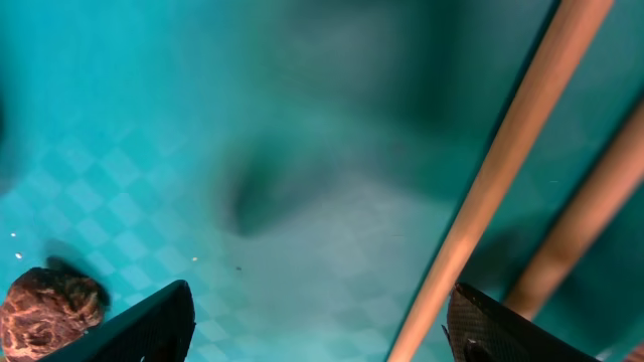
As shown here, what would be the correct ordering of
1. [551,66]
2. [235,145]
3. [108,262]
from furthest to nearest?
[108,262], [235,145], [551,66]

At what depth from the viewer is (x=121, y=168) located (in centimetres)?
11.0

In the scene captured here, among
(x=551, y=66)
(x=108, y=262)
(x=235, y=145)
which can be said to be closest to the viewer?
(x=551, y=66)

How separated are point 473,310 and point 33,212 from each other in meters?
0.166

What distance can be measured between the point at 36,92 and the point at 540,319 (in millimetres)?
168

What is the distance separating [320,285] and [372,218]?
34 millimetres

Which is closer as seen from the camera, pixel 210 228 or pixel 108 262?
pixel 210 228

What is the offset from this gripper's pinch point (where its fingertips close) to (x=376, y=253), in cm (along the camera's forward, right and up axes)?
(0.5, 1.8, 1.2)

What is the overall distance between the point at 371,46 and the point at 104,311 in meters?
0.164

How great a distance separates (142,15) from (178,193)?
5.3 centimetres

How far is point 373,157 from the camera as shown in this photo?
3.36 inches

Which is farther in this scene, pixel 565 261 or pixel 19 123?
pixel 19 123

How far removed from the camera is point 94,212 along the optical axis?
124 mm

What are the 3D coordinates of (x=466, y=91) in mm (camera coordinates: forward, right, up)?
(72, 33, 20)

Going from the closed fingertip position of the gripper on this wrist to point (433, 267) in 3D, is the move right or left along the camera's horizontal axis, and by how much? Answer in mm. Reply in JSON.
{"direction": "right", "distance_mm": 34}

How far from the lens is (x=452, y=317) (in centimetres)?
9.3

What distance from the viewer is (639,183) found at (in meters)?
0.070

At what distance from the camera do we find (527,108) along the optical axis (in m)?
0.070

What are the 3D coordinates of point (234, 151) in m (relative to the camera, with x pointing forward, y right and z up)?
(0.095, -0.024, 0.008)

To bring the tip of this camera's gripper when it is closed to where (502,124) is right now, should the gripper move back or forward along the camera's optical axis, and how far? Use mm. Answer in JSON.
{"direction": "back", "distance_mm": 21}

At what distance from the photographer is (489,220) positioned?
0.277 feet

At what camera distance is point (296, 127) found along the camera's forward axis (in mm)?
87

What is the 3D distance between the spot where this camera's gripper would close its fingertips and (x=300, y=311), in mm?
29

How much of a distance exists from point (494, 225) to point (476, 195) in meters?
0.011

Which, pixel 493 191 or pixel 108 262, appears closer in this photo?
pixel 493 191

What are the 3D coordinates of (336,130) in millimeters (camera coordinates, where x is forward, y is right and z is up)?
(85, 5, 13)

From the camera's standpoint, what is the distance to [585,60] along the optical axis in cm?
6.5
